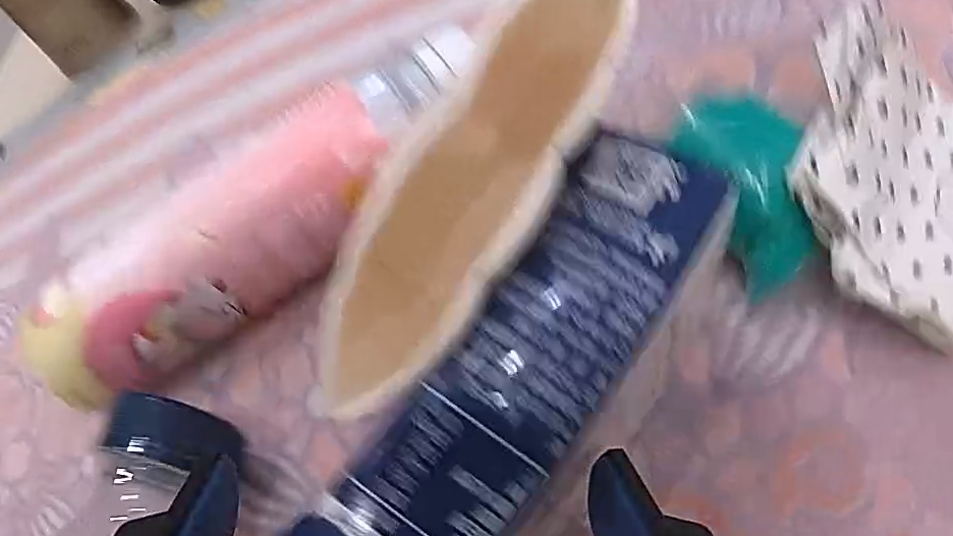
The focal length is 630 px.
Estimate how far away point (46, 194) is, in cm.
31.1
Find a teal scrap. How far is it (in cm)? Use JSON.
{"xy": [750, 182], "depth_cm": 13.1}
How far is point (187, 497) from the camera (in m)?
0.095
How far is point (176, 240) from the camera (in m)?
0.167
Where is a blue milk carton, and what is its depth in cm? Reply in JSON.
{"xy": [503, 462], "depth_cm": 9.4}
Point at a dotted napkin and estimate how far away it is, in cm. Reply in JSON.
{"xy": [905, 197], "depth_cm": 12.1}
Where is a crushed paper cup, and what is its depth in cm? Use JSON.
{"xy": [481, 185], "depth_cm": 9.7}
